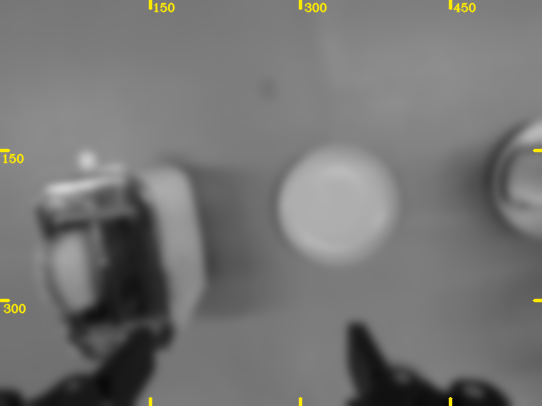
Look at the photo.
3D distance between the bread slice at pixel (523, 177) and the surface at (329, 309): 15.7 inches
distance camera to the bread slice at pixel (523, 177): 21.1 inches
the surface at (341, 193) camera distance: 21.9 inches
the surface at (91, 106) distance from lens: 21.4 inches
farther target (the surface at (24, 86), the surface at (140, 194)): The surface at (24, 86)
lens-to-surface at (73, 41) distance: 20.6 inches
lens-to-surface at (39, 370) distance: 25.1 inches
